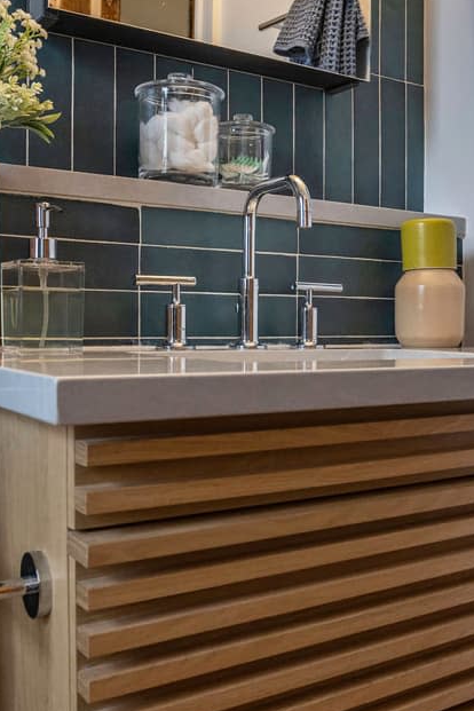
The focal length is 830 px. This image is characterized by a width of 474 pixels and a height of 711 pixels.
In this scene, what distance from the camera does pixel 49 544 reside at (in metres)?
0.70

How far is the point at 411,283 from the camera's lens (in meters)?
1.44

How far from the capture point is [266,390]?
671 millimetres

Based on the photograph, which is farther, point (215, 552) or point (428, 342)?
point (428, 342)

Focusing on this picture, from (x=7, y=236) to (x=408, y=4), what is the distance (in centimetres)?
98

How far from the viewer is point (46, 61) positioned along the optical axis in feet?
4.17

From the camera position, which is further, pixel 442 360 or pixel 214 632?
pixel 442 360

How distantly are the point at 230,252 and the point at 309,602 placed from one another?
0.75 metres

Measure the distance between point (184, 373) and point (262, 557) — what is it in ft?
0.58

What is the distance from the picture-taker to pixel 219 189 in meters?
1.33

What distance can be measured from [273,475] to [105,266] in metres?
0.64

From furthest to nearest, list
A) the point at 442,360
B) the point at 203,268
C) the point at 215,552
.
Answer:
the point at 203,268 → the point at 442,360 → the point at 215,552

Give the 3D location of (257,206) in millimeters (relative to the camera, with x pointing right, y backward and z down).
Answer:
(34, -1339, -241)

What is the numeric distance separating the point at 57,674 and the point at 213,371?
0.90 feet

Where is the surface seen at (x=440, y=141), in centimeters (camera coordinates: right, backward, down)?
(41, -163, -43)

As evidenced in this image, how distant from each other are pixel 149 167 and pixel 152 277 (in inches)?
7.0

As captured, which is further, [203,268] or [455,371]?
[203,268]

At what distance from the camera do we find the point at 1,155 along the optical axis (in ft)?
4.00

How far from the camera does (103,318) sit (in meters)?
1.26

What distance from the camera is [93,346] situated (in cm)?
124

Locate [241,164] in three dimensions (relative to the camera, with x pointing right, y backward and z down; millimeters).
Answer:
(8, -1388, -321)

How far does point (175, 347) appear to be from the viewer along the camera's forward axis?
125 cm

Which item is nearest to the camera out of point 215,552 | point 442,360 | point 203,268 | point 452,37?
point 215,552
